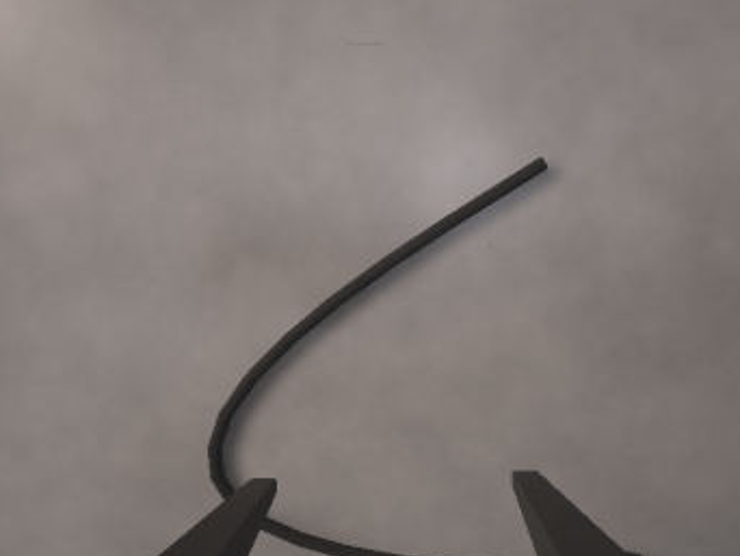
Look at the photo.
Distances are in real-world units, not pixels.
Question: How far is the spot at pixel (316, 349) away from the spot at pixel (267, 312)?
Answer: roughly 29 mm

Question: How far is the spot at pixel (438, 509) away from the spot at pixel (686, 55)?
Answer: roughly 240 mm

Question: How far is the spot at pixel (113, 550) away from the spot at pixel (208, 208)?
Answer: roughly 178 mm

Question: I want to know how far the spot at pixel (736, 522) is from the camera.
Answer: roughly 230 mm

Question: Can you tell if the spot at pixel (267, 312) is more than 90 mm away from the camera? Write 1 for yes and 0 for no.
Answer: 1

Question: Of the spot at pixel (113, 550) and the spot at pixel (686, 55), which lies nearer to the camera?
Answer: the spot at pixel (686, 55)

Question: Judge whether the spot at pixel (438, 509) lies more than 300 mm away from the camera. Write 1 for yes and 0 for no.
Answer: 0

